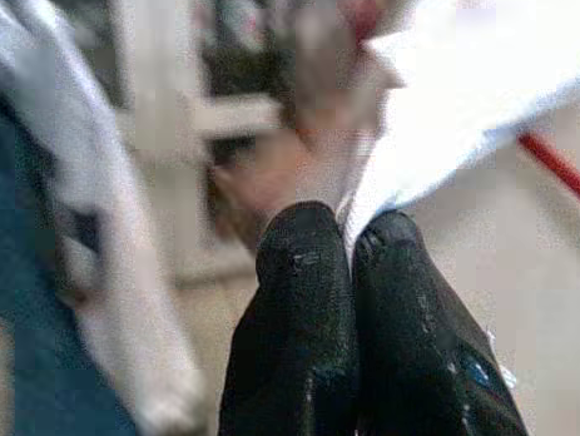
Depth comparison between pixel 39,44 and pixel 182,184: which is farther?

pixel 182,184

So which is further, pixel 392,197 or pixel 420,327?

pixel 392,197

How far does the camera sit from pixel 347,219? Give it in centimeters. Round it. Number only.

9

